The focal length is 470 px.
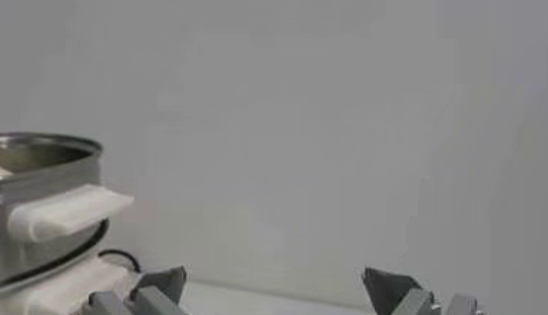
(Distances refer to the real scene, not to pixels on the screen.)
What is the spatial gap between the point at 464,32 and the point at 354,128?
0.157 meters

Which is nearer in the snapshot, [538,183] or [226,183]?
[538,183]

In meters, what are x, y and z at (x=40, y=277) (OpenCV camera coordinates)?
(-0.164, 0.084, 0.320)

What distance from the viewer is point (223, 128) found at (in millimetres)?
615

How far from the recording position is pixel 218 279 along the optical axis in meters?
0.653

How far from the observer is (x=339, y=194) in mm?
585

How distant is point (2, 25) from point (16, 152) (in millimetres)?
316

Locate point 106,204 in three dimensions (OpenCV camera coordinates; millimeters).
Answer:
(-126, 35, 345)

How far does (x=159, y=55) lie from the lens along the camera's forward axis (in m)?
0.627

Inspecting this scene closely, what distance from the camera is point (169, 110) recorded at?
2.081 ft

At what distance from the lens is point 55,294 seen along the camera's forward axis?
0.318m

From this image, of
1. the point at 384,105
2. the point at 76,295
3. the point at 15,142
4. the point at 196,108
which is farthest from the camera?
the point at 196,108

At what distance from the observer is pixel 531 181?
1.717 feet

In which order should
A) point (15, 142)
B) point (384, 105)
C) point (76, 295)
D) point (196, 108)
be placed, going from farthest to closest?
1. point (196, 108)
2. point (384, 105)
3. point (15, 142)
4. point (76, 295)

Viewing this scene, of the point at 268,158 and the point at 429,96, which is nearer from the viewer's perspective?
the point at 429,96

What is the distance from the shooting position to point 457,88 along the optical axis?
0.529 metres

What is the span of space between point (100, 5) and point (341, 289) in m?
0.503

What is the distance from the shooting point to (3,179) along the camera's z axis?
0.295 meters

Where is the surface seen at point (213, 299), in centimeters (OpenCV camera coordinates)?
(-7.9, 18.6, 60.7)

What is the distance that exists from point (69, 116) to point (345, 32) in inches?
16.48

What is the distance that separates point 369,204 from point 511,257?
16.8cm

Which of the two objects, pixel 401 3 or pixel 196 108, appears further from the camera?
pixel 196 108

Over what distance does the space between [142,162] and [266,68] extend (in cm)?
22.6
